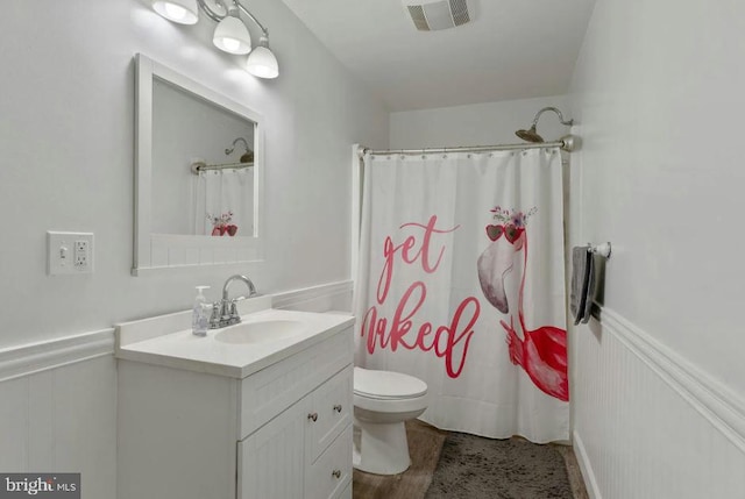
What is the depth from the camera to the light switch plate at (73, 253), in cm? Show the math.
Edges: (47, 253), (93, 253)
Real span across the view ≈ 12.3 cm
Span in the image = 93 − 47 = 46 px
Focal length ≈ 410 px
Depth = focal length × real span / span in the image = 410 × 12.3 / 46 = 109.6 cm
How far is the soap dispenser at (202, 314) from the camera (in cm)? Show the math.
Edges: (204, 285), (200, 336)
Real span across the view ≈ 17.6 cm
Span in the image = √((204 − 200)² + (336 − 285)²) = 51 px
Depth = focal length × real span / span in the image = 410 × 17.6 / 51 = 141.5 cm
